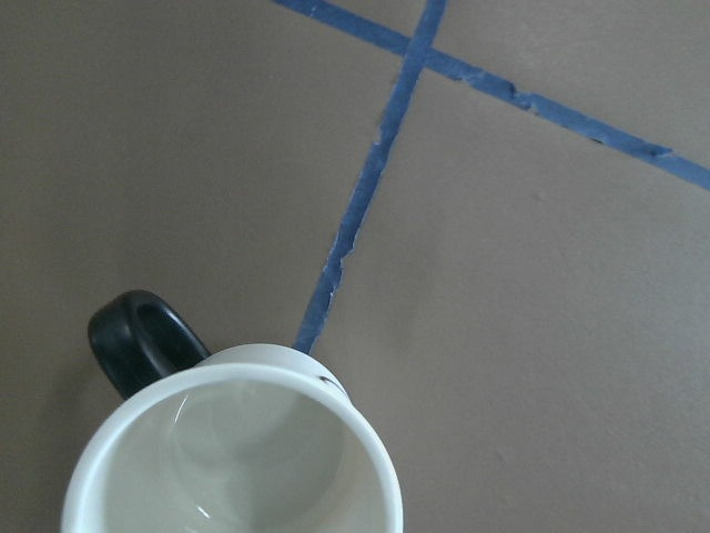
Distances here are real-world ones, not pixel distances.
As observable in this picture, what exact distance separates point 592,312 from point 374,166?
12.4 centimetres

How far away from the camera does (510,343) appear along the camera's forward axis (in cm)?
24.0

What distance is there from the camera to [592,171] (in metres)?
0.24

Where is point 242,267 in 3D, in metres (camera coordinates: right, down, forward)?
(-0.050, -0.001, 0.228)

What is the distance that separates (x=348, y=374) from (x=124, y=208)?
122 millimetres

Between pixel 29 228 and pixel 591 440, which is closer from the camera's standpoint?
pixel 29 228

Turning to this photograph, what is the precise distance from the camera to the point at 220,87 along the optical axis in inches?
8.96

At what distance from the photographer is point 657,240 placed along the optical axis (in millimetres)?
248

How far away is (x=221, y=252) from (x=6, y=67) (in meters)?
0.12

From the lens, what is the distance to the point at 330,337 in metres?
0.23

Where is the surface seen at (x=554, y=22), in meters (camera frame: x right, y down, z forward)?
(0.094, -0.117, 0.244)

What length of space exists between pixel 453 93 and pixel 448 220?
0.06 meters

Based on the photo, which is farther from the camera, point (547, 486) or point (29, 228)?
point (547, 486)

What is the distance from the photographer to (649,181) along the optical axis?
0.815ft

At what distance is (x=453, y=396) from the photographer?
23.7 centimetres

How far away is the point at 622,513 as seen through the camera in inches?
9.63

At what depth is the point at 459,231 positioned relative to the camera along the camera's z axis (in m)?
0.24

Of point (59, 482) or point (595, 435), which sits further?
point (595, 435)

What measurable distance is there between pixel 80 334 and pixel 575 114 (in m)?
0.24

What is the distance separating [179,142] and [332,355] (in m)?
0.12

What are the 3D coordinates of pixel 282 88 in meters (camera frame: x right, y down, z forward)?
(-0.033, -0.081, 0.231)
